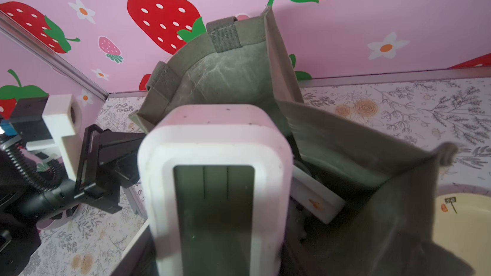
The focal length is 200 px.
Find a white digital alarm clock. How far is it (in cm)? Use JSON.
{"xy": [216, 153], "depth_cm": 6.6}
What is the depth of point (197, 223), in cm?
7.5
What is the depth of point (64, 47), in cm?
63.6
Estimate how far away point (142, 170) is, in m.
0.070
